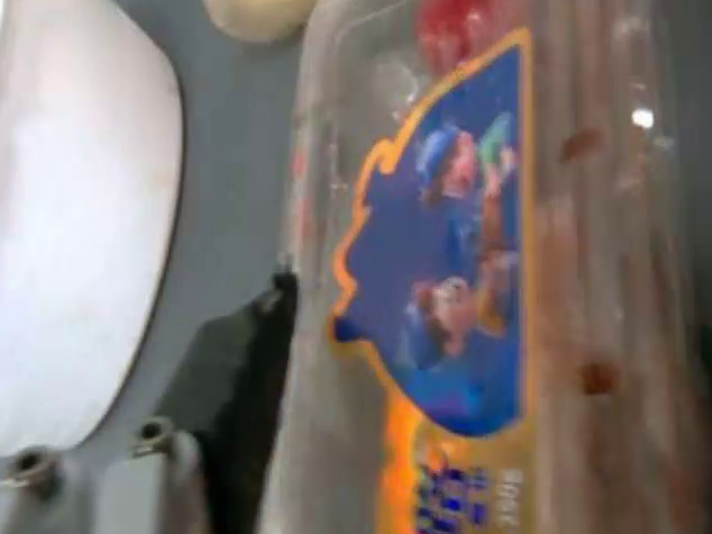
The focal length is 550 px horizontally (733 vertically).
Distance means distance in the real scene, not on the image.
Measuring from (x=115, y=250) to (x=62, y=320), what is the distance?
3.3 centimetres

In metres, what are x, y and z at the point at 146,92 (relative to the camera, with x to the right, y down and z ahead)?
(-0.106, -0.066, 0.290)

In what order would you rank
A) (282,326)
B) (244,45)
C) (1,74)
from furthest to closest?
(244,45)
(1,74)
(282,326)

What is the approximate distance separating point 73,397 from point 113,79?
11.8 cm

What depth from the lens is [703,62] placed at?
0.404 ft

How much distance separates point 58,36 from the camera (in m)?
0.249

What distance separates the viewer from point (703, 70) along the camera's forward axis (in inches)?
4.83

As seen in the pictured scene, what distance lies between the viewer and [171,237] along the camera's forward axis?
11.48 inches

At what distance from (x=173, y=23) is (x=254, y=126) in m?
0.130

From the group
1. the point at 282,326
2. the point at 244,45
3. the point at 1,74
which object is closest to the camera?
the point at 282,326

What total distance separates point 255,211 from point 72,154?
80 mm

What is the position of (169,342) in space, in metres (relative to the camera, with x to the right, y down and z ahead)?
(-0.092, 0.028, 0.276)

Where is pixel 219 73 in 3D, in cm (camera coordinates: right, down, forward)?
(-7.0, -7.5, 29.4)

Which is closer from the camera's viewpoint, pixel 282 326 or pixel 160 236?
pixel 282 326

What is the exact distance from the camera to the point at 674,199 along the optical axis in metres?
0.121

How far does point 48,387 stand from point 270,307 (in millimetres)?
193

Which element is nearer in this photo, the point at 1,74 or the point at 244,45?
the point at 1,74

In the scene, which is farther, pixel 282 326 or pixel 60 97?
pixel 60 97

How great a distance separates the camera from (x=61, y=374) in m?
0.263

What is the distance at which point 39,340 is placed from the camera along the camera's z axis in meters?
0.247

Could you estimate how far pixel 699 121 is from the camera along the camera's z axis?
4.75 inches

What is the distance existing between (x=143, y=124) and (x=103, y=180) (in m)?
0.034

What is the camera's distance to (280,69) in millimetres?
254
